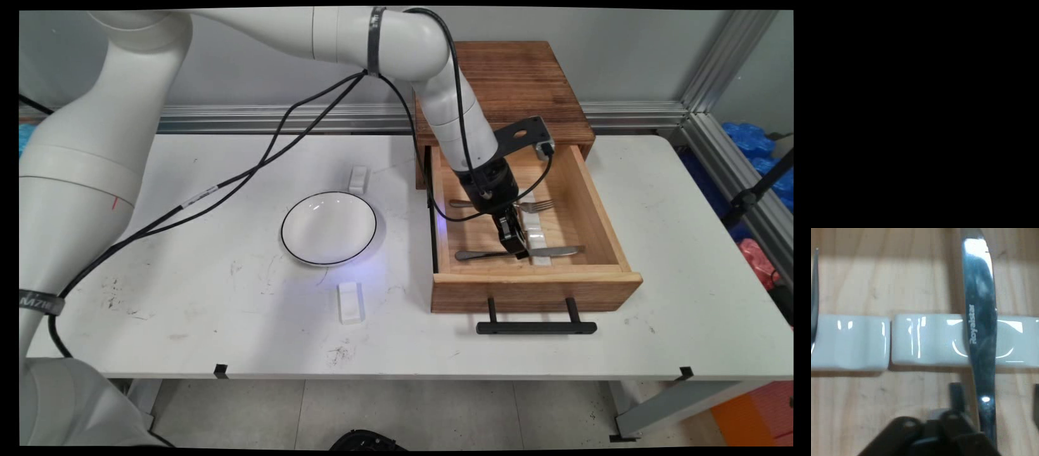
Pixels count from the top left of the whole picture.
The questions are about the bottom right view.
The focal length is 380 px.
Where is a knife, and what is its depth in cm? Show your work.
Position in the image: (976, 297)
Edge pixels: (965, 331), (997, 329)
Apparent size = sqrt((997 - 965)**2 + (331 - 329)**2) = 32 px
True size ~ 2.1 cm
Depth = focal length * true size / apparent size = 380 * 2.1 / 32 = 24.9 cm
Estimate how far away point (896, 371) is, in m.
0.240
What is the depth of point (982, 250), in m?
0.257
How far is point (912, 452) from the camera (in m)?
0.125
